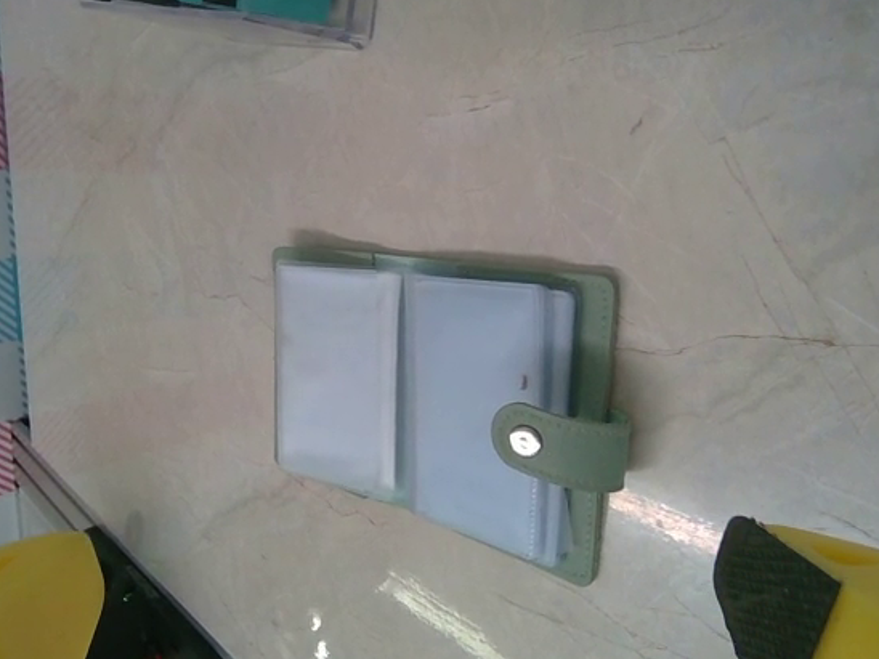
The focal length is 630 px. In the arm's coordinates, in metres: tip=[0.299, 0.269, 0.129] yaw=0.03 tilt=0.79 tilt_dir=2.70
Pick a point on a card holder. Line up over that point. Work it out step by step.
Card holder: pixel (470, 326)
Spot straight below the gripper: (688, 401)
Error right in the image ~ -0.067 m
Error up in the image ~ 0.018 m
Image right, in the arm's axes = (cos(yaw), sin(yaw)) = (cos(0.03), sin(0.03)) = (1.000, 0.030)
Image up, in the arm's axes = (-sin(yaw), cos(yaw)) = (-0.030, 1.000)
Move = error right * image right + error up * image up = -0.067 * (1.000, 0.030) + 0.018 * (-0.030, 1.000) = (-0.068, 0.016) m
New position = tip + move = (0.299, 0.269) + (-0.068, 0.016) = (0.231, 0.285) m
Length of the move = sqrt((-0.068)**2 + 0.016**2) = 0.070 m
Lined up before the move (within 0.02 m)? 0.070 >= 0.02, so no
